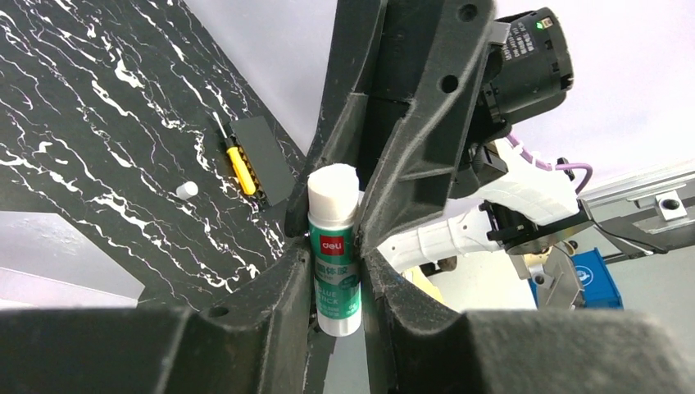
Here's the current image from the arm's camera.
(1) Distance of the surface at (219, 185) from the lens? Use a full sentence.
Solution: The camera is separated from the surface at (219, 185) by 21.9 inches.
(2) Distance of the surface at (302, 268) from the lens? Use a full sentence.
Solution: The camera is separated from the surface at (302, 268) by 4.2 inches.
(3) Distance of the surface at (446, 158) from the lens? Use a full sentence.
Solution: The camera is separated from the surface at (446, 158) by 6.6 inches.
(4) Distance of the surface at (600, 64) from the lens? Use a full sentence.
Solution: The camera is separated from the surface at (600, 64) by 24.6 inches.
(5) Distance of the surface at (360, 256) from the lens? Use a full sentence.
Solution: The camera is separated from the surface at (360, 256) by 4.9 inches.
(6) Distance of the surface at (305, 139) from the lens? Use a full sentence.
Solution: The camera is separated from the surface at (305, 139) by 32.0 inches.
